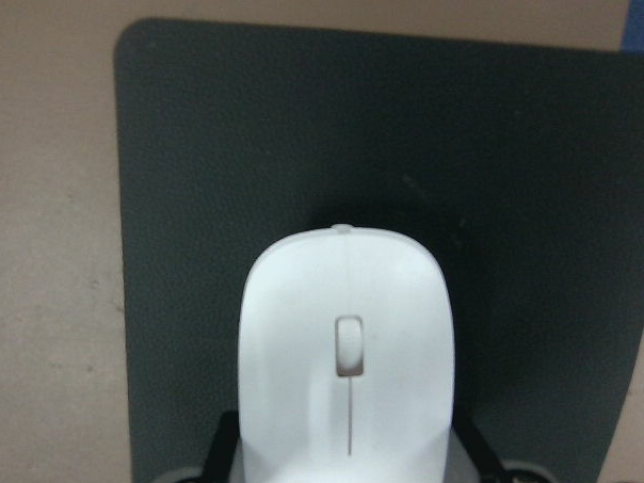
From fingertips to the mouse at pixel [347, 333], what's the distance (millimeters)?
approx. 49 mm
